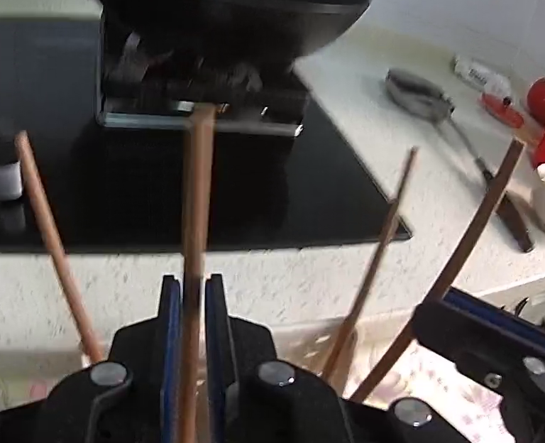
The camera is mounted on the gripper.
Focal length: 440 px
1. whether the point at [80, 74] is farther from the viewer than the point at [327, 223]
yes
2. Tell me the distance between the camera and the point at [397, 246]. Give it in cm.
38.6 centimetres
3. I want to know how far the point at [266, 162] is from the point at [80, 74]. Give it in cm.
23.1 centimetres
